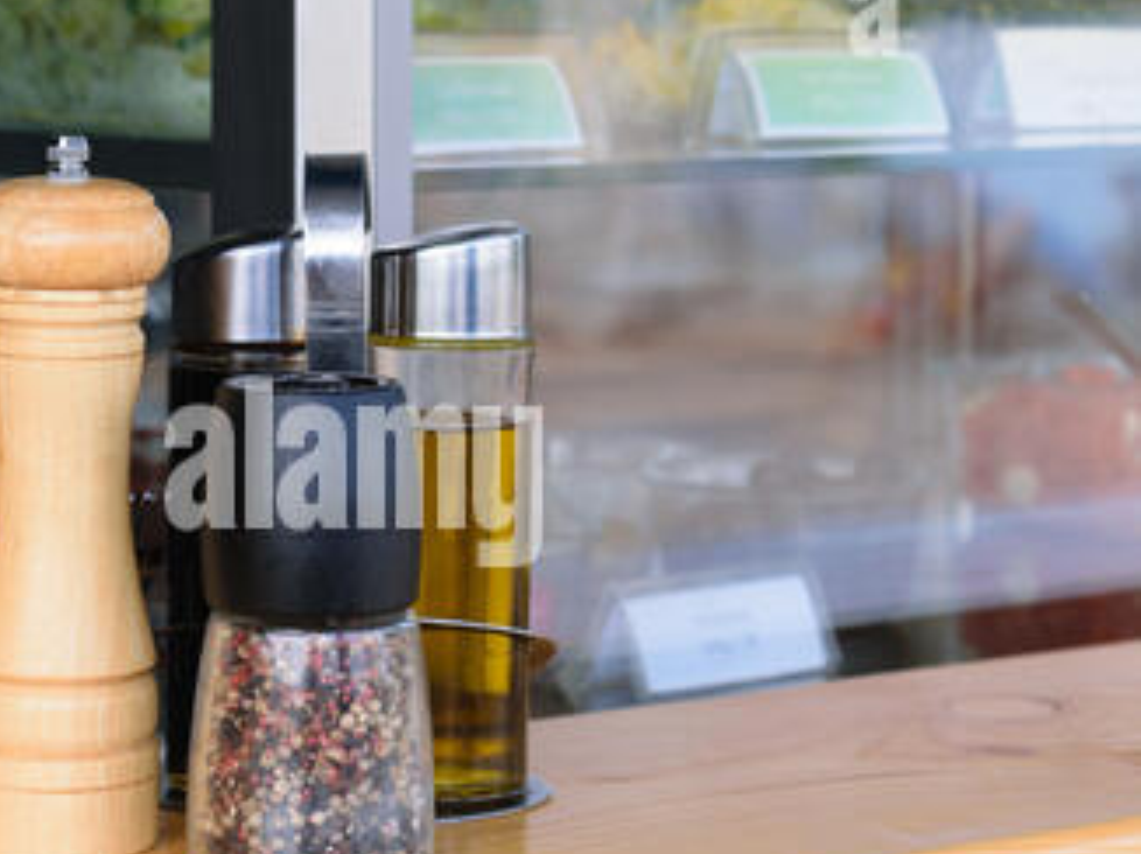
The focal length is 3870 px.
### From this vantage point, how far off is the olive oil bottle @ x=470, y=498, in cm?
114.7 cm

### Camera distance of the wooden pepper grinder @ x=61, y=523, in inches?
43.9 in

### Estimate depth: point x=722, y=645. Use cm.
194.6 cm

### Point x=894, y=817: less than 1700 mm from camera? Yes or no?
yes

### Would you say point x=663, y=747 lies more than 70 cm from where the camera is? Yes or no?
yes

